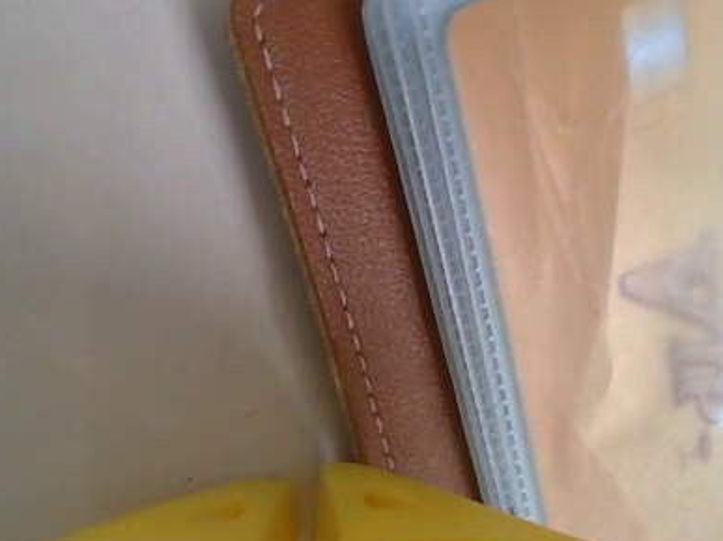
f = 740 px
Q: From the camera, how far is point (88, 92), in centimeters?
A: Maybe 6.5cm.
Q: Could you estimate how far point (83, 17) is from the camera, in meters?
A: 0.063m, roughly.
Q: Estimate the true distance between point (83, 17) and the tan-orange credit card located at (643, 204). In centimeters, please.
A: roughly 7.0cm
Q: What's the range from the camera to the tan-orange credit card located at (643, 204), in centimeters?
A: 9.5cm, roughly.
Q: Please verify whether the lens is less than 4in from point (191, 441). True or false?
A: true
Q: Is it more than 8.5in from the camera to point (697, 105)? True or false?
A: false
